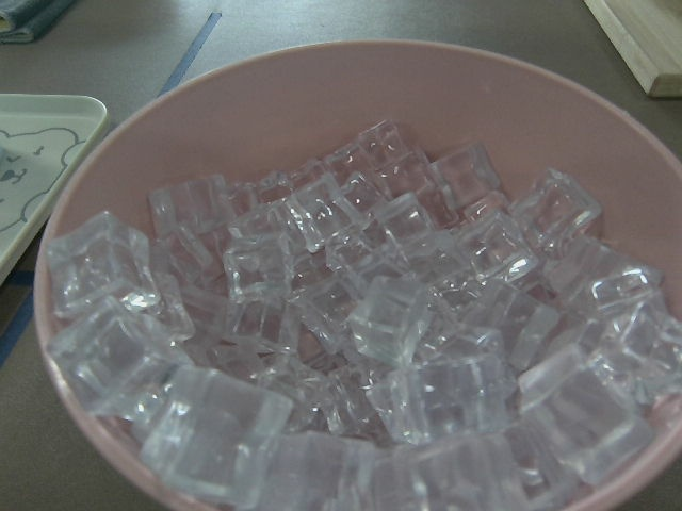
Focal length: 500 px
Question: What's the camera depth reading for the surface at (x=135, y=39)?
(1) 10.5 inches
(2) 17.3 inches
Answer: (2)

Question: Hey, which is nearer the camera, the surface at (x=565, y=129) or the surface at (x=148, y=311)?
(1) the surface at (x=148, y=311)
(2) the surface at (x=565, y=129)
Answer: (1)

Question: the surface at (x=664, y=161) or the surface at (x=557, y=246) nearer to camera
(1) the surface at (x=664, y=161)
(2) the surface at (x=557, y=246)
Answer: (1)

